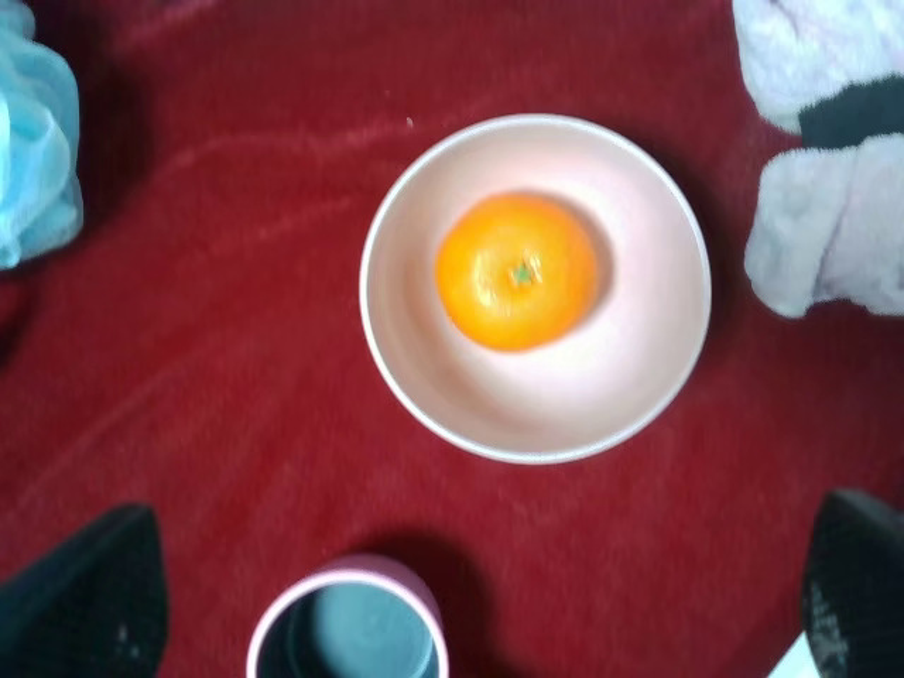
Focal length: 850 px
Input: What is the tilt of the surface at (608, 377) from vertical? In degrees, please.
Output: 32 deg
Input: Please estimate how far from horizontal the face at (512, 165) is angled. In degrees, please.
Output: 63 deg
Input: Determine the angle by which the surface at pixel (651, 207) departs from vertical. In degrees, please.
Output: 13 deg
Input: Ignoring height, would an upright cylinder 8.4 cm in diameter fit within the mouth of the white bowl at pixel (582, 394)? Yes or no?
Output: Yes
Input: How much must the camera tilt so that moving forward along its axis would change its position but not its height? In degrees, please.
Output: 89 deg
